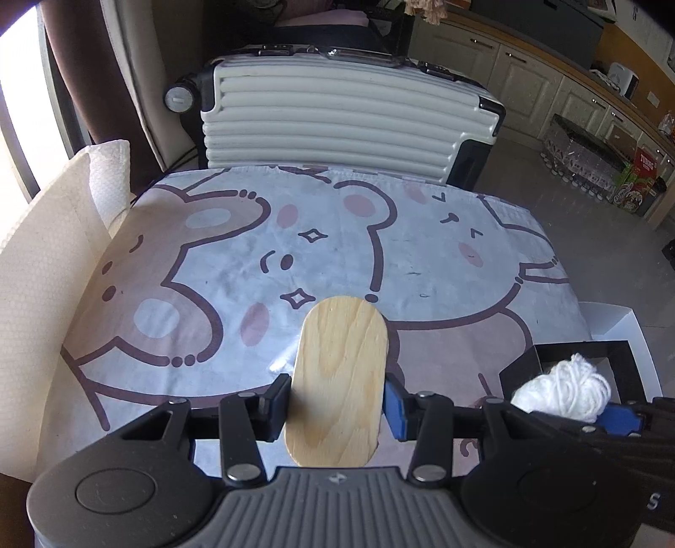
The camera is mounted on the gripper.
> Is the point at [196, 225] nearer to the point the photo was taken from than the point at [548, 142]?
Yes
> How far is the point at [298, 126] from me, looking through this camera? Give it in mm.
422
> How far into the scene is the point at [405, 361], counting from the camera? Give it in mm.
315
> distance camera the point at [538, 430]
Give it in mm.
73
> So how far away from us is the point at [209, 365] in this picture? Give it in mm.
292
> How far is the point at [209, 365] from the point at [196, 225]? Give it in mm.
215
